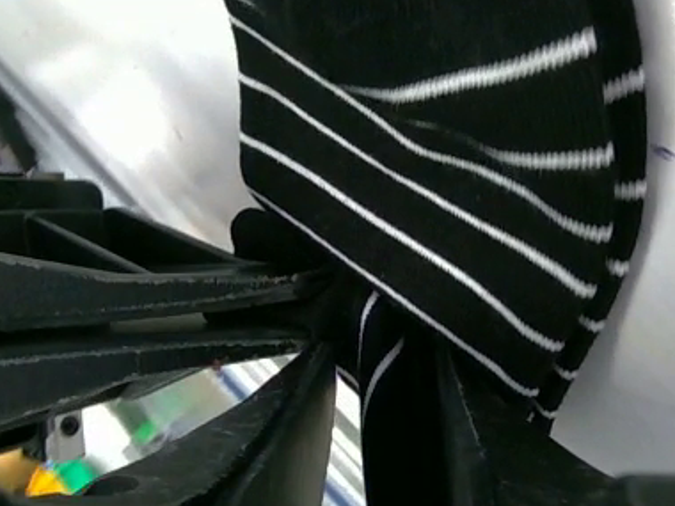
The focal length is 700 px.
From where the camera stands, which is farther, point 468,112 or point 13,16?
point 13,16

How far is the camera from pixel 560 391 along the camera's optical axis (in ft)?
0.364

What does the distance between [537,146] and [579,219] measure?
0.011 metres

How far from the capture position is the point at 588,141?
0.079 meters

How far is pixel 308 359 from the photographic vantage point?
0.133 meters

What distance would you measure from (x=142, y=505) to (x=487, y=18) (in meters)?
0.064

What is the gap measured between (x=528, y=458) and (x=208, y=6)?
0.360 feet

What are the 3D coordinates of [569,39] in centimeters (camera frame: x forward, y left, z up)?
(7.4, -2.5, 2.3)

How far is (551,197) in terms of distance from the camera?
0.090m

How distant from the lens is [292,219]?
0.490 feet

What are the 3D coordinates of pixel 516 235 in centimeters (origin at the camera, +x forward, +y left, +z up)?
(10.1, -2.6, 0.3)

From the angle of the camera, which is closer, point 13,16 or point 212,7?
point 212,7

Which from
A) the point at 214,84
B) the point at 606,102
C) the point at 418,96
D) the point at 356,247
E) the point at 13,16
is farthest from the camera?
the point at 13,16

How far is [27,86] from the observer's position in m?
0.324

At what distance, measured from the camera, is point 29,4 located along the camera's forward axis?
0.810 ft

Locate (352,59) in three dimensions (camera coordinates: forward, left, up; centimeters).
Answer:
(10.3, -0.2, 2.8)

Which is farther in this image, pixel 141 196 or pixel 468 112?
pixel 141 196

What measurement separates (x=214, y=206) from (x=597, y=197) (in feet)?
0.503

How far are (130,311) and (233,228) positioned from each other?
3.7cm

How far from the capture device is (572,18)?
7.2 cm

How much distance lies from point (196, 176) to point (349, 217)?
95 mm

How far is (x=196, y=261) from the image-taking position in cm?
17.6

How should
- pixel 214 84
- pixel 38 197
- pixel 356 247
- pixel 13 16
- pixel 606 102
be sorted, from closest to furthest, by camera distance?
1. pixel 606 102
2. pixel 356 247
3. pixel 214 84
4. pixel 38 197
5. pixel 13 16
